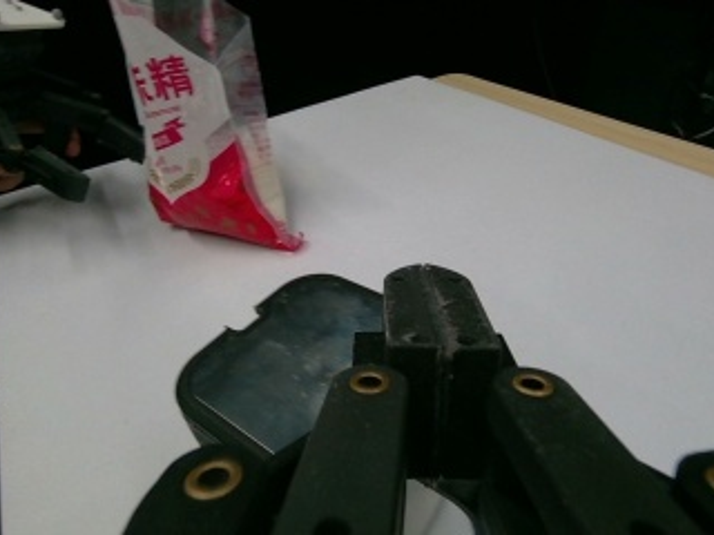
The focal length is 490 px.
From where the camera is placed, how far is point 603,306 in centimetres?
27.9

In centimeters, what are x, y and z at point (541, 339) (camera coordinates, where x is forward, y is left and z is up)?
(26.4, -10.2, -4.0)

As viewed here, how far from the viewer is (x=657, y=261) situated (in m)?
0.306

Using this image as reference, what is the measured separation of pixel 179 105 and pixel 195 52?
0.035m

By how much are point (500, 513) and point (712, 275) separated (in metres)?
0.302

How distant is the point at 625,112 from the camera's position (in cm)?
145.8

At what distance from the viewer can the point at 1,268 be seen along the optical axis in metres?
0.378

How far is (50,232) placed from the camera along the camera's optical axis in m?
0.412

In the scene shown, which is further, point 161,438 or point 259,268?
point 259,268

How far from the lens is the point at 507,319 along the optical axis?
0.914 ft

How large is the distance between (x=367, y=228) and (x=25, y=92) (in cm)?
27.8

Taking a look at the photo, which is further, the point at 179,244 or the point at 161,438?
the point at 179,244

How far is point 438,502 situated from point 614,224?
24.5 cm

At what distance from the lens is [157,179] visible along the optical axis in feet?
1.163

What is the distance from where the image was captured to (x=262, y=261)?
345mm

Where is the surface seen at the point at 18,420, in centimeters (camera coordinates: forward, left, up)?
(25.9, 17.7, -8.0)

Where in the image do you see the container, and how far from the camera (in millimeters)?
(284, 360), 160 millimeters

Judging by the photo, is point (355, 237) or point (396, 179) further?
point (396, 179)
